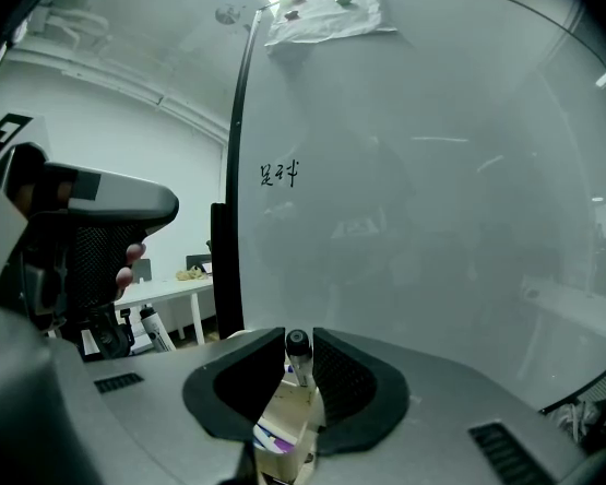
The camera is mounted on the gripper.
Do you have the whiteboard marker in sight? Yes
